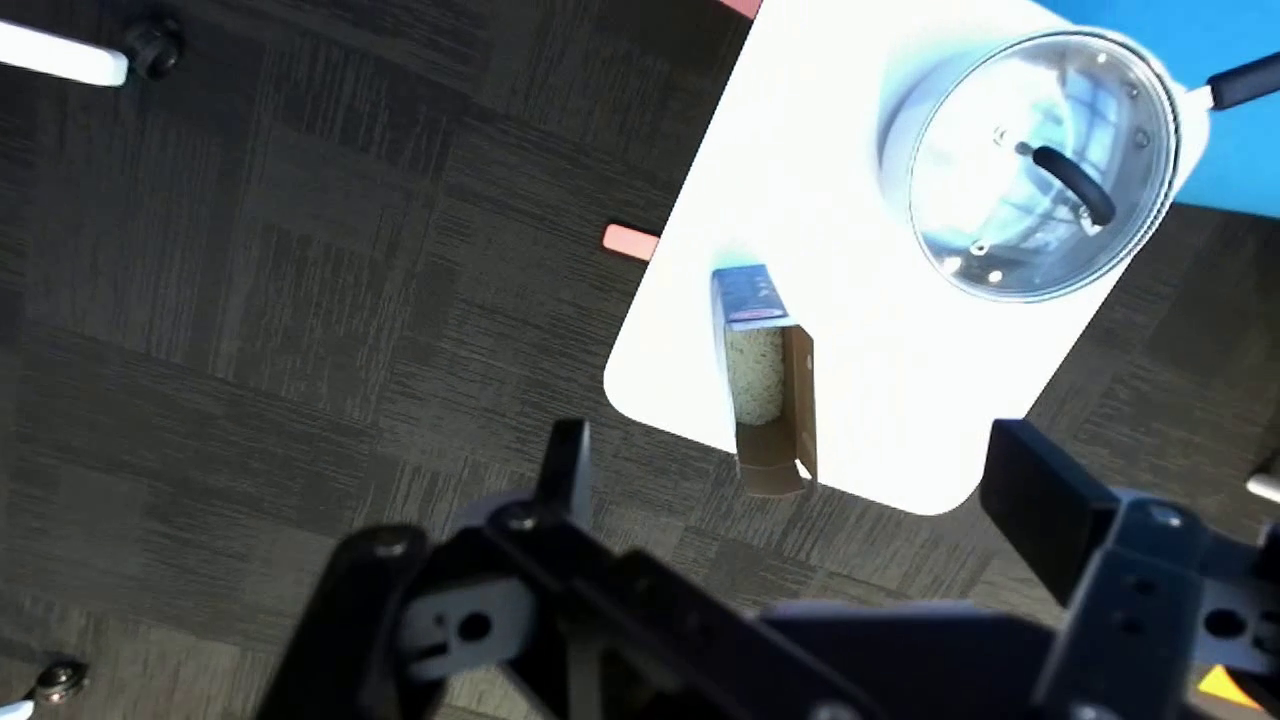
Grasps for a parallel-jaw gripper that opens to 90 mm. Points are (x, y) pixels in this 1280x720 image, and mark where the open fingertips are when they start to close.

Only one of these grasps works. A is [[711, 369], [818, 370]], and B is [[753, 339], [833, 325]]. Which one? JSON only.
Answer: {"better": "A", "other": "off_balance"}

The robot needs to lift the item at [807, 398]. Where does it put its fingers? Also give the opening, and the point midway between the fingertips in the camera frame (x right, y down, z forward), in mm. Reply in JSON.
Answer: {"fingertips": [[712, 385], [827, 425]], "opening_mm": 84, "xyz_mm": [83, 28, 487]}

